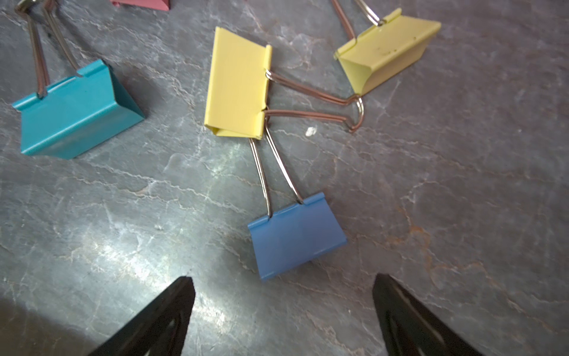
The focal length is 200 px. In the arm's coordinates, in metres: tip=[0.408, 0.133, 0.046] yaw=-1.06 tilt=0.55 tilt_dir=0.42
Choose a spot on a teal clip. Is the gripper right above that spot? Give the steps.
Teal clip: at (76, 114)
Spot straight below the gripper: (280, 279)
Error right in the image ≈ -0.110 m
Error up in the image ≈ 0.080 m
Image right, in the arm's axes = (cos(yaw), sin(yaw)) = (cos(-1.06), sin(-1.06)) = (0.489, -0.872)
Image up, in the arm's axes = (-sin(yaw), cos(yaw)) = (0.872, 0.489)
Move = error right × image right + error up × image up = -0.110 × (0.489, -0.872) + 0.080 × (0.872, 0.489) = (0.016, 0.135) m
New position = tip + move = (0.408, 0.133) + (0.016, 0.135) = (0.424, 0.268) m
Distance to move = √(0.016² + 0.135²) = 0.136 m
Lined up (within 0.02 m)? 0.136 ≥ 0.02, so no
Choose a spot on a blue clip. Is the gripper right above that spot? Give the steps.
Blue clip: at (297, 235)
Spot straight below the gripper: (280, 279)
Error right in the image ≈ 0.010 m
Error up in the image ≈ 0.020 m
Image right, in the arm's axes = (cos(yaw), sin(yaw)) = (cos(-1.06), sin(-1.06)) = (0.489, -0.872)
Image up, in the arm's axes = (-sin(yaw), cos(yaw)) = (0.872, 0.489)
Move = error right × image right + error up × image up = 0.010 × (0.489, -0.872) + 0.020 × (0.872, 0.489) = (0.022, 0.001) m
New position = tip + move = (0.408, 0.133) + (0.022, 0.001) = (0.430, 0.134) m
Distance to move = √(0.022² + 0.001²) = 0.022 m
Lined up (within 0.02 m)? 0.022 ≥ 0.02, so no
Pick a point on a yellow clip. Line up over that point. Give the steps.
Yellow clip: at (237, 83)
Spot straight below the gripper: (280, 279)
Error right in the image ≈ -0.026 m
Error up in the image ≈ 0.101 m
Image right, in the arm's axes = (cos(yaw), sin(yaw)) = (cos(-1.06), sin(-1.06)) = (0.489, -0.872)
Image up, in the arm's axes = (-sin(yaw), cos(yaw)) = (0.872, 0.489)
Move = error right × image right + error up × image up = -0.026 × (0.489, -0.872) + 0.101 × (0.872, 0.489) = (0.075, 0.072) m
New position = tip + move = (0.408, 0.133) + (0.075, 0.072) = (0.483, 0.205) m
Distance to move = √(0.075² + 0.072²) = 0.104 m
Lined up before the move (within 0.02 m)? 0.104 ≥ 0.02, so no
